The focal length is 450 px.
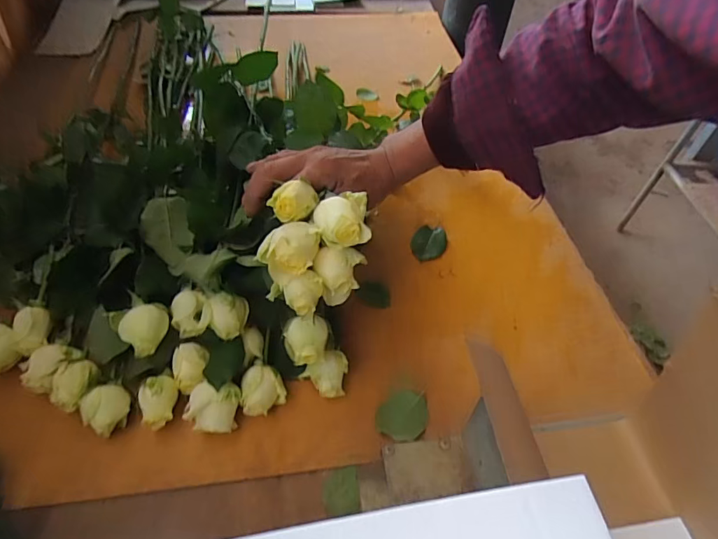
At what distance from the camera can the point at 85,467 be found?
1.388ft

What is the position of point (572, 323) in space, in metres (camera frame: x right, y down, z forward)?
(0.267, 0.068, 0.567)

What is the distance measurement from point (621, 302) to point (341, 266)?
1438mm

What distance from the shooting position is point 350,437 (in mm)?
464

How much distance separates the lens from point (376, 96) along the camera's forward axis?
2.794ft

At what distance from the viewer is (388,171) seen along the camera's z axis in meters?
0.453

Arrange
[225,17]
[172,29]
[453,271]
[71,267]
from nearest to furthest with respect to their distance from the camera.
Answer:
[71,267] → [453,271] → [172,29] → [225,17]

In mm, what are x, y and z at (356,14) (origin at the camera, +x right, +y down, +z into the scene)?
(-6, -591, 1054)

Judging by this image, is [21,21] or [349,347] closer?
[349,347]

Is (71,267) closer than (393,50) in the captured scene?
Yes

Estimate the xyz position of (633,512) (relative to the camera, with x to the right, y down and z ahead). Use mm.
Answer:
(248, 219, 410)

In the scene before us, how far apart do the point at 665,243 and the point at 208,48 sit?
5.365ft

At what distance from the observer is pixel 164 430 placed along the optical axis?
453 millimetres

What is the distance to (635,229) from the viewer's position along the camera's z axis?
5.482ft

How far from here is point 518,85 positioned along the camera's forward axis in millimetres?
397

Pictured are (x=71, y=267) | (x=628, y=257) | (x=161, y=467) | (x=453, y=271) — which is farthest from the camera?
(x=628, y=257)

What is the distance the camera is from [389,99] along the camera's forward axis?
84.0 cm

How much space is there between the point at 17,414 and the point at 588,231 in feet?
6.067

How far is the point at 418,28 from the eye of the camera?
1020 millimetres

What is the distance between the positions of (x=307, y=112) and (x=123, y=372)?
33.1 cm

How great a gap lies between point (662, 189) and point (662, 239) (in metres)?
0.225

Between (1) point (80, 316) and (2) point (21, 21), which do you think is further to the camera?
(2) point (21, 21)

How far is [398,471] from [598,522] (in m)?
0.228
